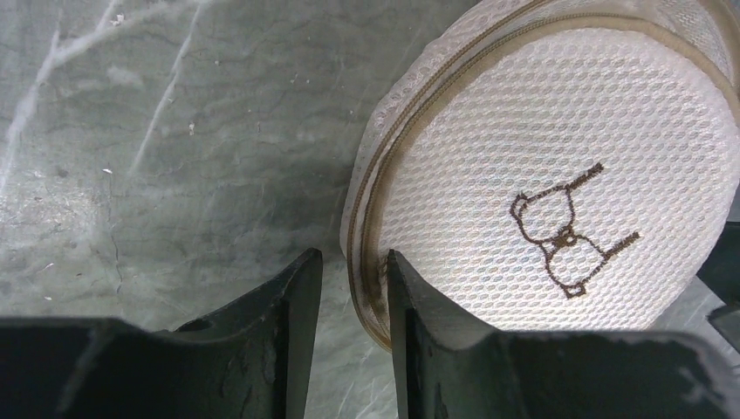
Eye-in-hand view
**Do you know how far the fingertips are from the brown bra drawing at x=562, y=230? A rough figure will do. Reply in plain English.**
Roughly 84mm.

